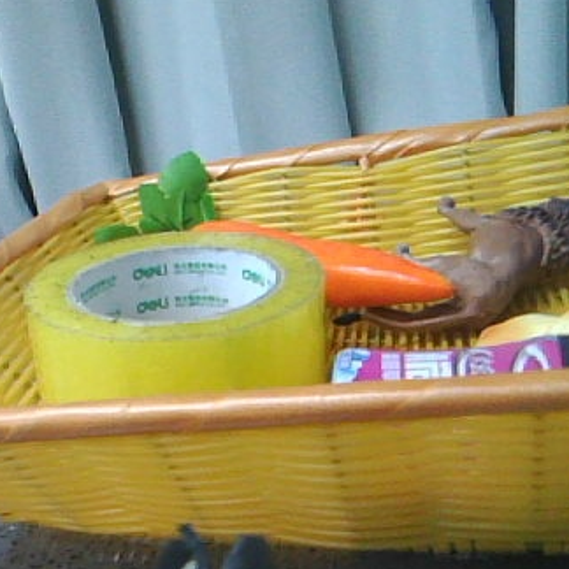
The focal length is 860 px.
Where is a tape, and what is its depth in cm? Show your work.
Location: (178, 329)
Edge pixels: (28, 324), (324, 302)
Apparent size = √((324 − 28)² + (324 − 302)²) = 297 px
True size ≈ 10.4 cm
Depth = focal length × true size ÷ apparent size = 860 × 10.4 ÷ 297 = 30.1 cm
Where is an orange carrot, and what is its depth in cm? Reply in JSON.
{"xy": [366, 276], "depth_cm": 35.8}
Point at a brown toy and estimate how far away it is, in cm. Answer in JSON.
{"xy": [518, 243], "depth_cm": 36.8}
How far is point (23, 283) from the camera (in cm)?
38.5
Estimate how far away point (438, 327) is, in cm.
35.9
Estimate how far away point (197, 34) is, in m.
0.596
